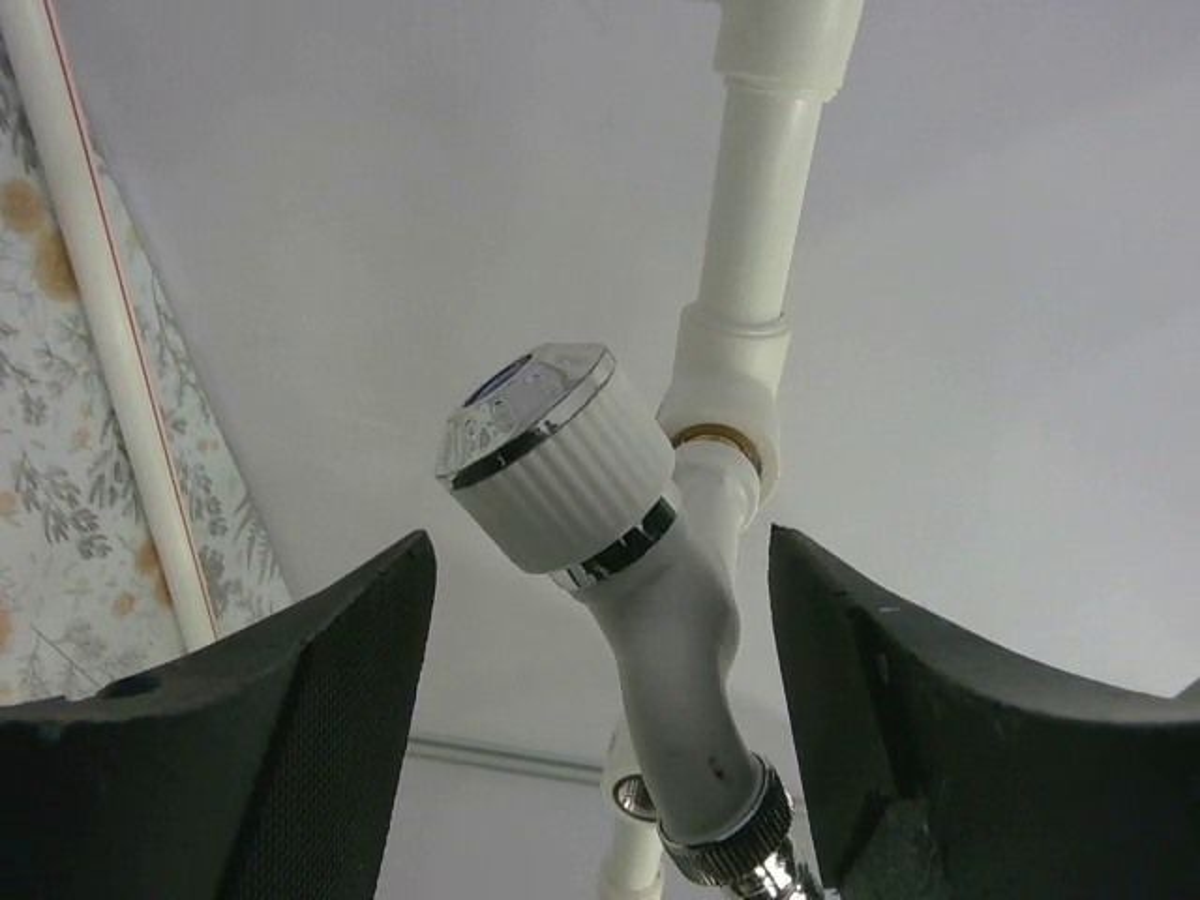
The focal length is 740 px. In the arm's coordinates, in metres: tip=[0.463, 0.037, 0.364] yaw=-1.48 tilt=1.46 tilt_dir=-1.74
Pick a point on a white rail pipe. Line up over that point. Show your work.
White rail pipe: at (57, 130)
Where the gripper would land: (601, 548)
Gap right in the picture ≈ 0.255 m (measured parallel to the ground, though from here the point appears left of the landing spot)
Gap up in the picture ≈ -0.142 m (measured parallel to the ground, though from here the point appears above the landing spot)
Picture right, in the arm's axes = (cos(yaw), sin(yaw)) = (cos(-1.48), sin(-1.48)) = (0.091, -0.996)
Picture up, in the arm's axes = (-sin(yaw), cos(yaw)) = (0.996, 0.091)
Move = gap right · picture right + gap up · picture up = 0.255 · (0.091, -0.996) + (-0.142) · (0.996, 0.091) = (-0.118, -0.267) m
New position = tip + move = (0.463, 0.037) + (-0.118, -0.267) = (0.345, -0.230) m
Length of the move = √((-0.118)² + (-0.267)²) = 0.292 m
Lined up to begin with (within 0.02 m)? 0.292 ≥ 0.02, so no
